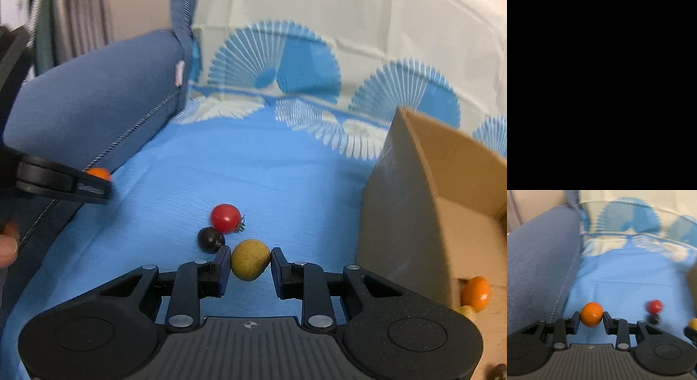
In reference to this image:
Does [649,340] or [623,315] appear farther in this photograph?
[623,315]

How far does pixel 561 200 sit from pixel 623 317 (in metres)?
0.672

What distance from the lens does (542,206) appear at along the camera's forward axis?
18.62 inches

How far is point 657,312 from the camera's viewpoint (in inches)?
8.25

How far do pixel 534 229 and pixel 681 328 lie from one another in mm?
407

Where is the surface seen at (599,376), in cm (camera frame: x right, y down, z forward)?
(0.0, 4.1, 3.6)

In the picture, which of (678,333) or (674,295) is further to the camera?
(674,295)

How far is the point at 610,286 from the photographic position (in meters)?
0.272

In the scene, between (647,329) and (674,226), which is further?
(674,226)

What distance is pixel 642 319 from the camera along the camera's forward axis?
217 mm

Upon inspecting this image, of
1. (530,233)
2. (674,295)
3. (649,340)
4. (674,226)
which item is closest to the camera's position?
(649,340)

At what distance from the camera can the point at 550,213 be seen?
0.870ft

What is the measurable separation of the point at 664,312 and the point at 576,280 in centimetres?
24.4

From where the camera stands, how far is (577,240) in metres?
0.322

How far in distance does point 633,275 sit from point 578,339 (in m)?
0.216

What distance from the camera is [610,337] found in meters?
0.195

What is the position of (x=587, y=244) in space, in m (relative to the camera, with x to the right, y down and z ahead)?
(-0.055, -0.165, 0.421)

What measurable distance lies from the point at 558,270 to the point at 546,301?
7.2cm

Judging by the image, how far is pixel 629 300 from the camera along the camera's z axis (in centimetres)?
24.5

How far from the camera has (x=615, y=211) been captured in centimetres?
34.7

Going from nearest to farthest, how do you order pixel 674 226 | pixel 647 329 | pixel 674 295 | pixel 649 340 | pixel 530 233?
pixel 649 340, pixel 647 329, pixel 530 233, pixel 674 295, pixel 674 226

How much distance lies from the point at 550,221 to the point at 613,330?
286mm

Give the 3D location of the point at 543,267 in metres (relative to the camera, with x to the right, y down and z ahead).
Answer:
(-0.097, -0.031, 0.162)
